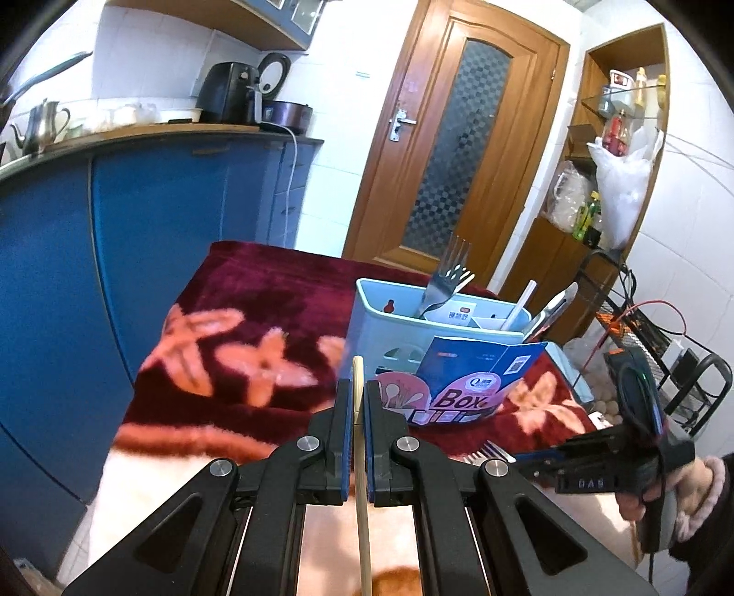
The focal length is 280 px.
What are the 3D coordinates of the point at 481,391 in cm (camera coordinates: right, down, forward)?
(10.6, 6.8, 22.8)

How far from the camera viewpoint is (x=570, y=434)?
0.908 ft

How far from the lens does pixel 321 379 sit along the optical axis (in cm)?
28.1

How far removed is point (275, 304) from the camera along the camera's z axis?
1.140 feet

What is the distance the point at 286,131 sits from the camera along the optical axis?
3.176 feet

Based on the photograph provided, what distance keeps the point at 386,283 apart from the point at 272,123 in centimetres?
112.8

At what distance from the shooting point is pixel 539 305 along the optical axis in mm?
1002

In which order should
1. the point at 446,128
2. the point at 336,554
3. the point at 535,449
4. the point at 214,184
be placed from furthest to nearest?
the point at 446,128
the point at 214,184
the point at 535,449
the point at 336,554

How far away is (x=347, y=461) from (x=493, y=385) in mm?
195

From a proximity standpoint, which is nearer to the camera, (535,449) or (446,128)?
(535,449)

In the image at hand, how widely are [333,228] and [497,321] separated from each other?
1398mm

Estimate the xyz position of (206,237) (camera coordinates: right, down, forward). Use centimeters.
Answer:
(-47.1, -23.3, 75.3)

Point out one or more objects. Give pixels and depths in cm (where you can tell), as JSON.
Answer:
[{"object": "single pale chopstick", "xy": [360, 458]}, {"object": "blue utensil caddy", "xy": [390, 339], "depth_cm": 20.4}, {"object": "red flowered blanket", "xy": [257, 321], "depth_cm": 31.1}]

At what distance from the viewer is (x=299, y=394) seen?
0.878ft

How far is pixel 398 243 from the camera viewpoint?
1.510 m

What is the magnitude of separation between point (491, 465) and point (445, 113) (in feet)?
4.981

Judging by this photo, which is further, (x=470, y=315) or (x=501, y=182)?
(x=501, y=182)

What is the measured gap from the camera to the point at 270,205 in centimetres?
111.2
